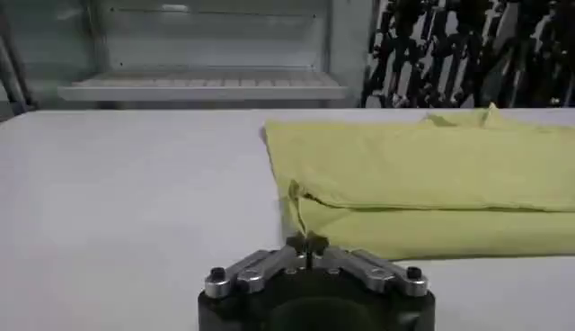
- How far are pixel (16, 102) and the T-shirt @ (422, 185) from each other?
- 1000 millimeters
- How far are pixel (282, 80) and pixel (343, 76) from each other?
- 220 millimeters
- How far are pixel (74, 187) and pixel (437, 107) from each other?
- 1259 millimeters
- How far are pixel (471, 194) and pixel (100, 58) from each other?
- 1340 millimeters
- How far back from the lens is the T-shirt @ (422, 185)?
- 312 millimeters
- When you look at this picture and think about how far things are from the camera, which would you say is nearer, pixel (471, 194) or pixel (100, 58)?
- Pixel (471, 194)
